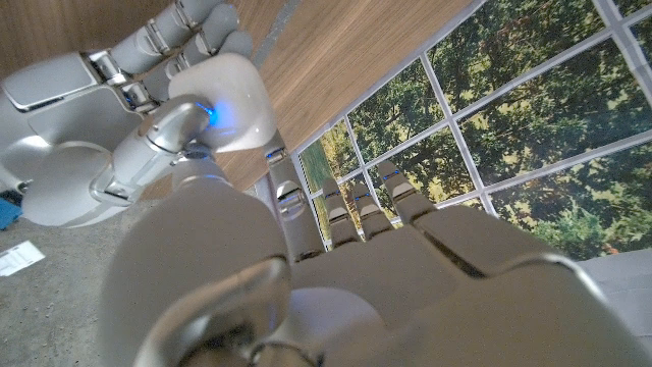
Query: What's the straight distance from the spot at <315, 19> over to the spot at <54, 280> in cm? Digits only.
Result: 80.1
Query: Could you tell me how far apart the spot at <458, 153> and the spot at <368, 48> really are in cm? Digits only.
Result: 23.2
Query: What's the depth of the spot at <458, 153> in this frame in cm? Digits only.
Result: 40.3
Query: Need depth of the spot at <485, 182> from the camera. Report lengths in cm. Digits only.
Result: 38.2
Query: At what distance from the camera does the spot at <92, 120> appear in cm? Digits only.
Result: 15.1
